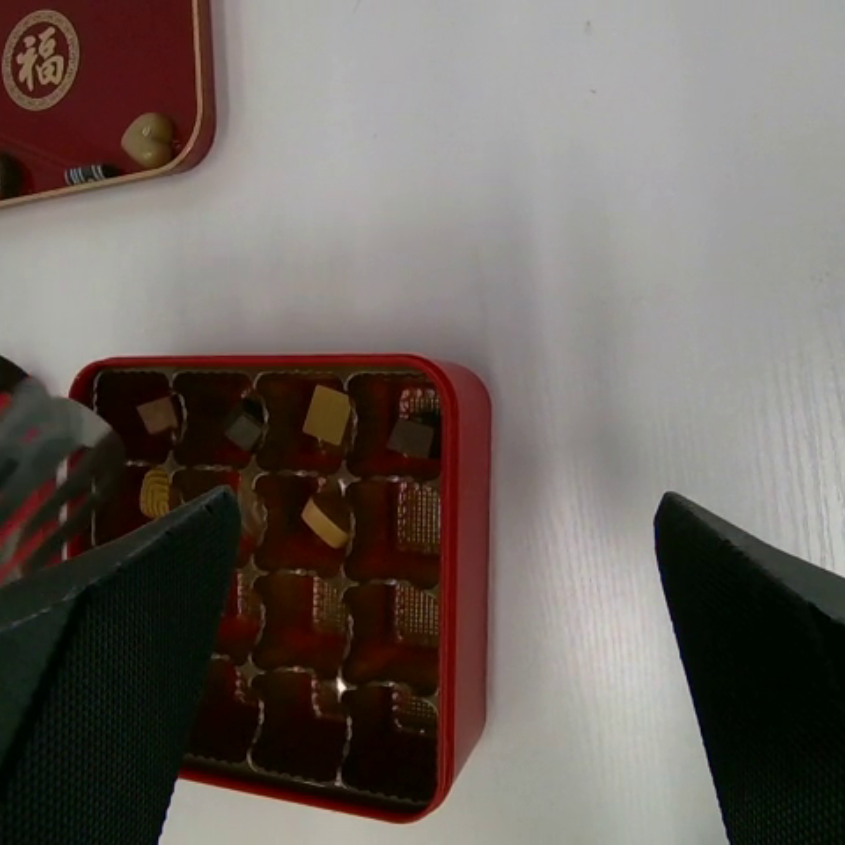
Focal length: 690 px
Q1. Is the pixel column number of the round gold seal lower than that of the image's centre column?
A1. yes

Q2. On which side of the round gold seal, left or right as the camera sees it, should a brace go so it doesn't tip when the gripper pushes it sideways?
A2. left

